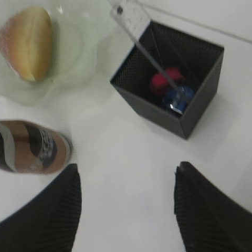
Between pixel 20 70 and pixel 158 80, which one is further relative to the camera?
pixel 20 70

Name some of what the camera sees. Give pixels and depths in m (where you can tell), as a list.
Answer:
- plate (72, 50): 0.376 m
- clear ruler (135, 29)

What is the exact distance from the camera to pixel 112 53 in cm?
35.5

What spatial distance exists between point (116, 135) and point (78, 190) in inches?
8.23

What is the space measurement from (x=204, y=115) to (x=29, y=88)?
0.234 m

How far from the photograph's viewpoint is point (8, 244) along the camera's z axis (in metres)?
0.064

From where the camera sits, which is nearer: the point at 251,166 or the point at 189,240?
the point at 189,240

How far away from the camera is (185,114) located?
206mm

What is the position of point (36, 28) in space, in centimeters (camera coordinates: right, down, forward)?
(-11.8, -12.9, 33.9)

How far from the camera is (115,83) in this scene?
9.00 inches

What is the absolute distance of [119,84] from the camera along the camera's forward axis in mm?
234

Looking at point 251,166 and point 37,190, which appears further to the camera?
point 37,190

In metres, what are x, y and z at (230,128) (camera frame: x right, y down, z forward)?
(0.117, 0.003, 0.289)

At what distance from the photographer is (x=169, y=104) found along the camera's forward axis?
0.288 meters

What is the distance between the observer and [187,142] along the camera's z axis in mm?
297

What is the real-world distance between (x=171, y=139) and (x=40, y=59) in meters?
0.198

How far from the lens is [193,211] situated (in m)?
0.093

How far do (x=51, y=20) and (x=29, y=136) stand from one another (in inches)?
8.81
